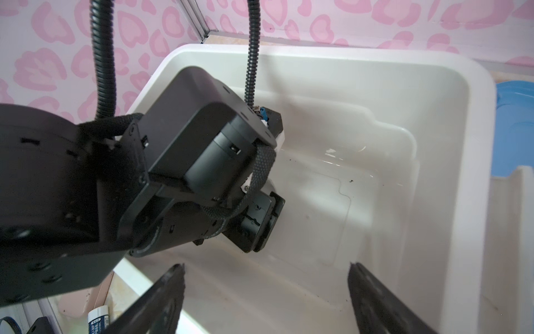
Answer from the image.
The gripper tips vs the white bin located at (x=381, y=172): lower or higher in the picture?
Lower.
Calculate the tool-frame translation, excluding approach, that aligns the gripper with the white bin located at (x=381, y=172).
16.4 centimetres right / 3.5 centimetres down.
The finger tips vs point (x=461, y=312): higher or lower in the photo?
Higher.
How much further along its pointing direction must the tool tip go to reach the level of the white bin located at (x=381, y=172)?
16.7 centimetres.
